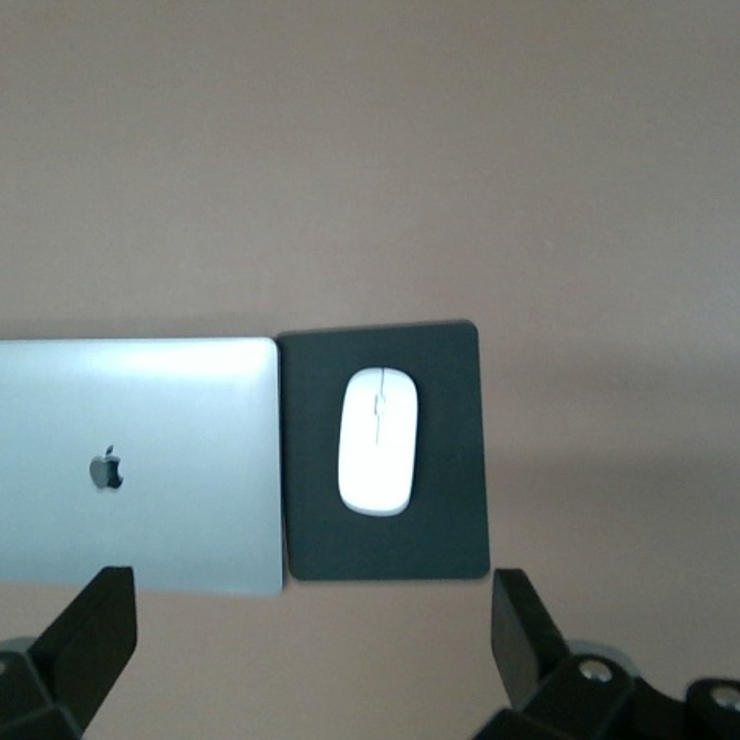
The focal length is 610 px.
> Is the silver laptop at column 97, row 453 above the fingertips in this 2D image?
yes
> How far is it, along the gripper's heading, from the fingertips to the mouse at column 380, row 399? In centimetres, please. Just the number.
30.6
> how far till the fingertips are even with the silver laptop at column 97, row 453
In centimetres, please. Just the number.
34.1
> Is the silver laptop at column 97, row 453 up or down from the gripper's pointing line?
down
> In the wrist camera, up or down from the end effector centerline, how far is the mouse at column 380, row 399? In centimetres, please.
1.4 up
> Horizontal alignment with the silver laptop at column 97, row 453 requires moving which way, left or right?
left
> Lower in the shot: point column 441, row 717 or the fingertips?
point column 441, row 717
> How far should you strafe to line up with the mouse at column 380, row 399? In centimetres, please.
3.2 to the right
